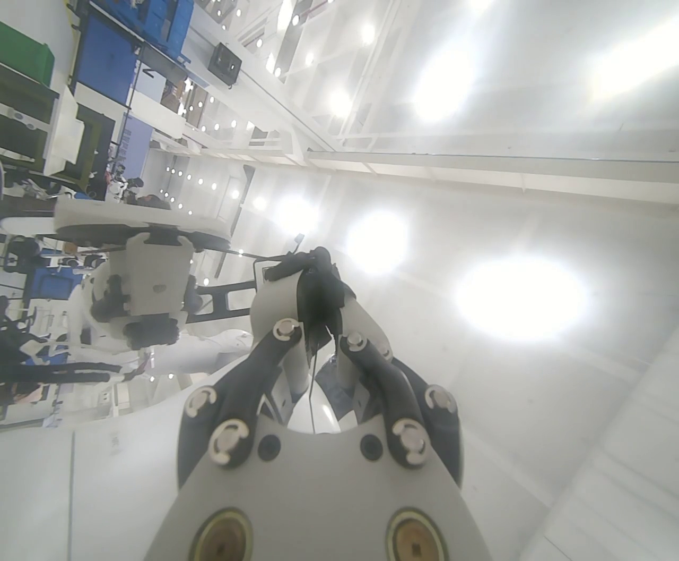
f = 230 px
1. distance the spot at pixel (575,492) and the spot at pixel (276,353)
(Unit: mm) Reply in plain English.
The distance separating the spot at pixel (575,492) and the spot at pixel (276,353) is roughly 2189 millimetres.
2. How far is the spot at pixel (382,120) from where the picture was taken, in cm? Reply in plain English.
Looking through the camera, the spot at pixel (382,120) is about 320.3 centimetres away.
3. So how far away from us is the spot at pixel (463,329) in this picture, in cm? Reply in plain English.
The spot at pixel (463,329) sits 211.0 centimetres from the camera.
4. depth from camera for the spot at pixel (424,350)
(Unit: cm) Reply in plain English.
The estimated depth of the spot at pixel (424,350) from the camera is 231.1 centimetres.
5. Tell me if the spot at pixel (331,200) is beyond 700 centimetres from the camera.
no
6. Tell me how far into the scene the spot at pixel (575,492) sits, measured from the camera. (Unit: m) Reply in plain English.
Relative to the camera, the spot at pixel (575,492) sits at a depth of 1.314 metres.
